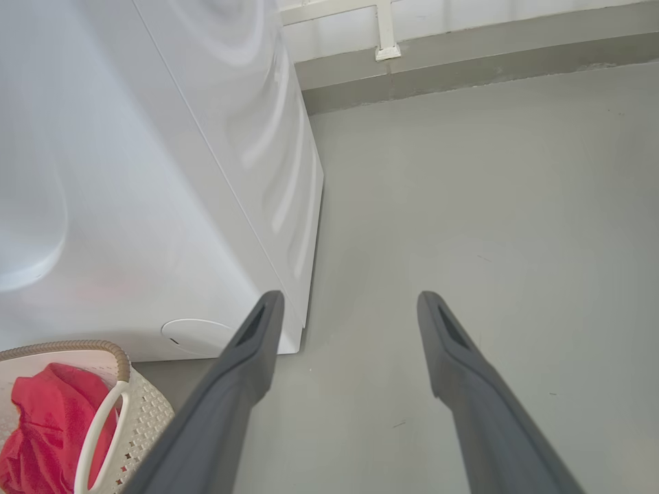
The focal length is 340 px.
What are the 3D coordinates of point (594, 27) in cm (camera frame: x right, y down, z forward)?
(63.0, -52.4, 75.5)

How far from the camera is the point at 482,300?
0.44 metres

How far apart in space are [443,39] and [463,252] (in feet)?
2.28

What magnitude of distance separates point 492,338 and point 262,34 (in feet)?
1.52

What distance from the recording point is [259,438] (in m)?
0.39

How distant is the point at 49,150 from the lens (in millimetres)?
223

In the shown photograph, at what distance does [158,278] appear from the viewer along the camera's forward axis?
32.3cm

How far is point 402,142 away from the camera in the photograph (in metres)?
0.72

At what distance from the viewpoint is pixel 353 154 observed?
2.416 ft

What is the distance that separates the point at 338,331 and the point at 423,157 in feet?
1.33

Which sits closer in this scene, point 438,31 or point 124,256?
point 124,256

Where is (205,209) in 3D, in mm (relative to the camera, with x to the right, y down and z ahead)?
(-94, -29, 258)

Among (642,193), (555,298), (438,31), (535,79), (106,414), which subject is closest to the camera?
(106,414)

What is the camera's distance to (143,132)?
20.8 centimetres

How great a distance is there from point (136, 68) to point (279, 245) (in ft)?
0.76

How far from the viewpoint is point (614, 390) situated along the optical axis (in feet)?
1.10

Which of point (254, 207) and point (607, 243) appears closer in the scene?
point (254, 207)
